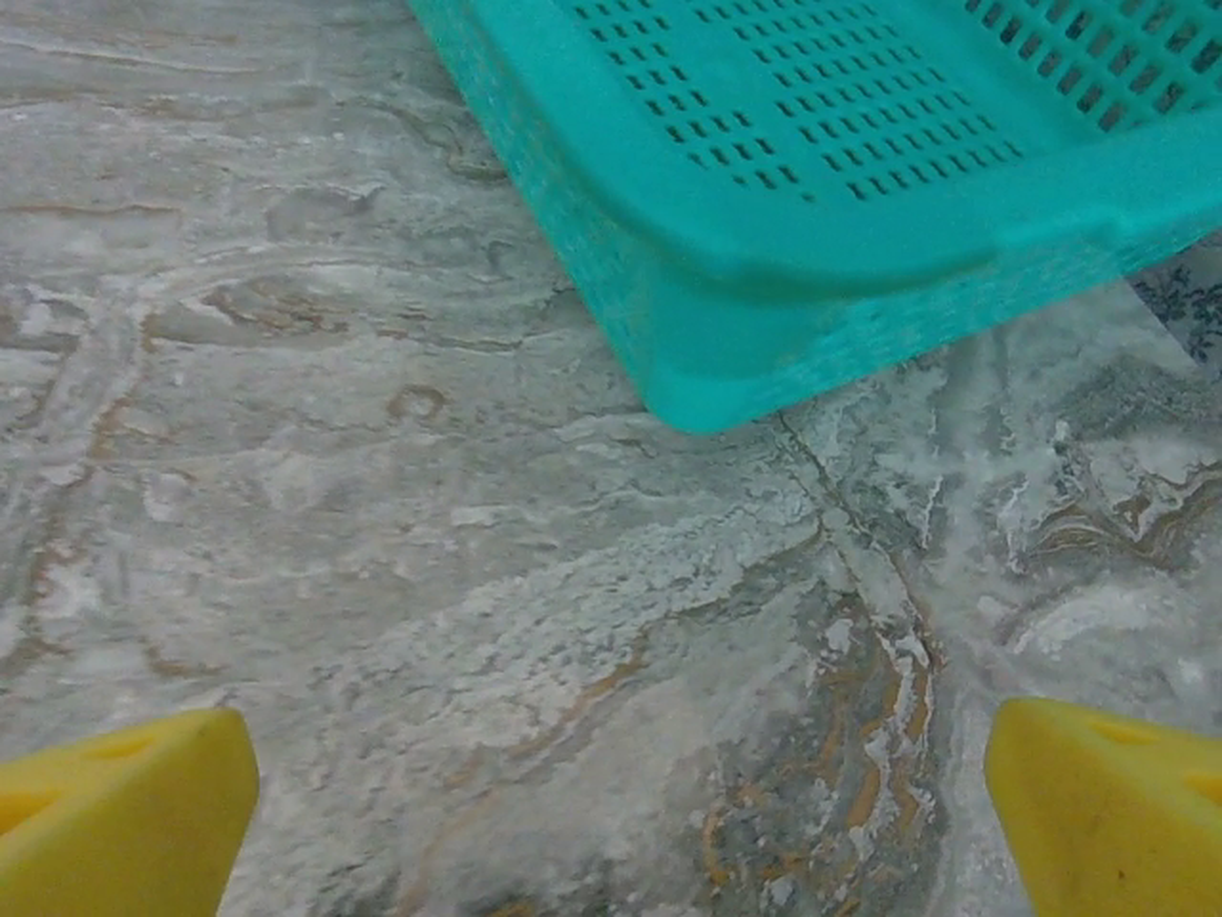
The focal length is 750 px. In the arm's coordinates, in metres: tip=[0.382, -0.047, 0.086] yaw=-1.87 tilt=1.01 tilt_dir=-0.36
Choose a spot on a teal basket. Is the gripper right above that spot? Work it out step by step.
Teal basket: pixel (764, 325)
Going straight down, the gripper lands at: (593, 813)
Offset right in the image: about 0.026 m
Offset up in the image: about 0.069 m
Image right, in the arm's axes = (cos(yaw), sin(yaw)) = (cos(-1.87), sin(-1.87)) = (-0.295, -0.956)
Image up, in the arm's axes = (-sin(yaw), cos(yaw)) = (0.956, -0.295)
Move = offset right * image right + offset up * image up = 0.026 * (-0.295, -0.956) + 0.069 * (0.956, -0.295) = (0.058, -0.045) m
Target = tip + move = (0.382, -0.047) + (0.058, -0.045) = (0.440, -0.092) m
Distance to move = sqrt(0.058^2 + (-0.045)^2) = 0.073 m
Lined up (within 0.02 m)? 0.073 >= 0.02, so no
